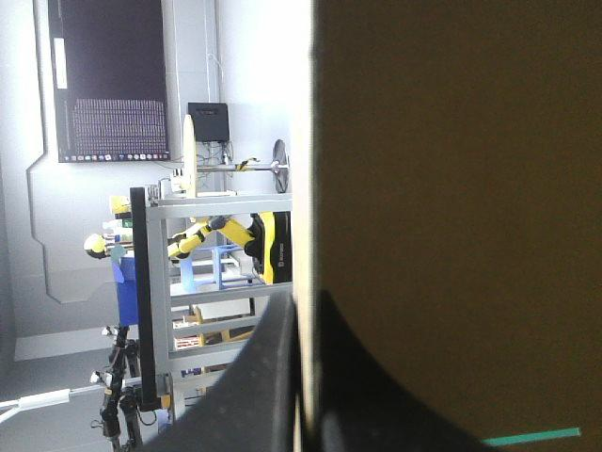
**Need the farther of the point at <165, 100> and the point at <265, 61> from the camera.**
point at <165, 100>

**Give me the depth of the point at <20, 243>. Report lengths in meters. Just the number.**
5.31

**If I'm looking through this camera, how far away is the point at <40, 67>? Report lengths in meters. Just the number.**
5.15

**Please report the distance between the lens and the point at <178, 150>. Report lengths in meters. Just the number.**
5.71

